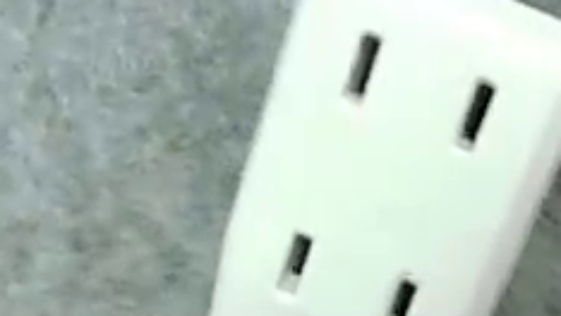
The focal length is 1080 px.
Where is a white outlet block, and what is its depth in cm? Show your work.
Pixel: (399, 207)
Edge pixels: (248, 159), (511, 268)
Span in pixels = √((511 − 248)² + (268 − 159)²) = 285 px
Actual span ≈ 3.0 cm
Depth = focal length × actual span ÷ span in pixels = 1080 × 3.0 ÷ 285 = 11.4 cm
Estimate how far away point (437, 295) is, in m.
0.114
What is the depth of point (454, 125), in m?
0.108
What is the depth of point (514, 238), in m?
0.111
